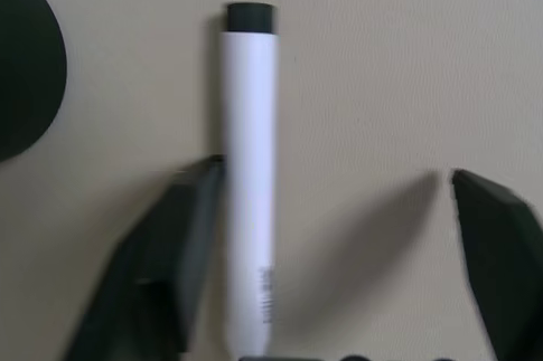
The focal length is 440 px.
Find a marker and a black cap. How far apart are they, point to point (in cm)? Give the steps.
Marker: at (250, 41), depth ≈ 11.9 cm
Black cap: at (245, 16), depth ≈ 11.7 cm
Difference in the image plane ≈ 0.7 cm
Depth difference = 11.9 - 11.7 = 0.2 cm
Straight-line distance = sqrt(difference in the image plane^2 + depth difference^2) = sqrt(0.7^2 + 0.2^2) = 0.7 cm
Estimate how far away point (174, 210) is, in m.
0.09
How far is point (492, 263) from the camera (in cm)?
10.1
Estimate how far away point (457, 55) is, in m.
0.12
